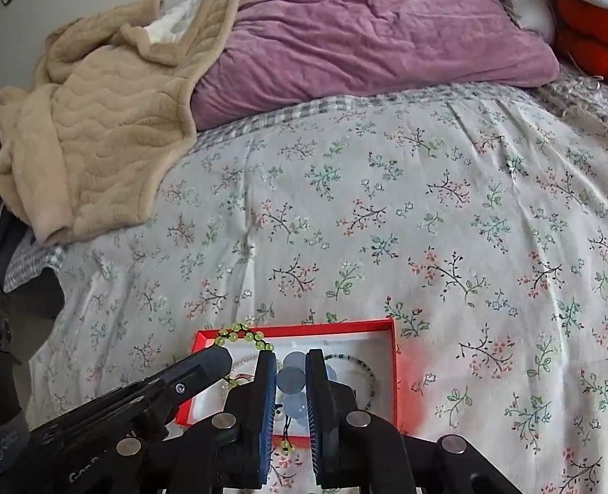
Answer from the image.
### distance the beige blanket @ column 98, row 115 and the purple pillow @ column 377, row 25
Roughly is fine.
I get 70 cm.

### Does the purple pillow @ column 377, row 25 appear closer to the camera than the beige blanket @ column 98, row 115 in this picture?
Yes.

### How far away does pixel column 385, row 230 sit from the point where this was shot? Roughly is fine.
Roughly 35 cm from the viewpoint.

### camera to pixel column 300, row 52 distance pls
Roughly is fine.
Depth: 54 cm.

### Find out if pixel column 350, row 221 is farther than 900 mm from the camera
No.

